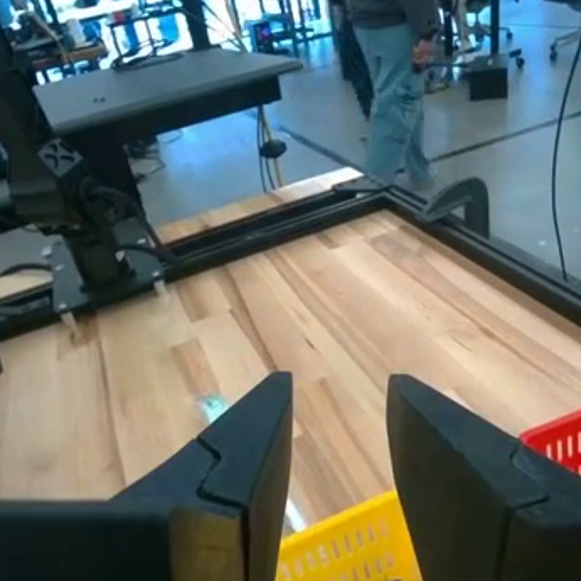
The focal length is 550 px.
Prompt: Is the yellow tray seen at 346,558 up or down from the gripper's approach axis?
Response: Down.

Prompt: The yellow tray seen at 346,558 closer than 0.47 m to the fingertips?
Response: Yep.

